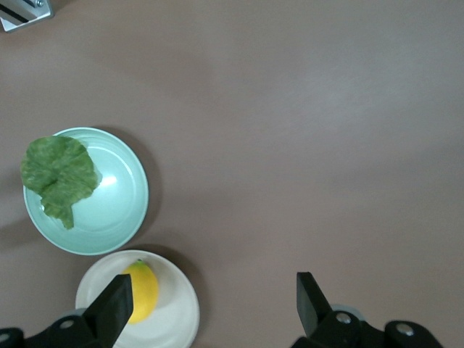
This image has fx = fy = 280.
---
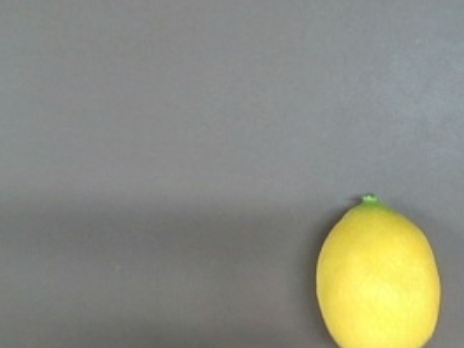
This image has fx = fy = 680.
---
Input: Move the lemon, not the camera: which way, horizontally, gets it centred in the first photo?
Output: right
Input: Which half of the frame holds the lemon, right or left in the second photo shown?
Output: right
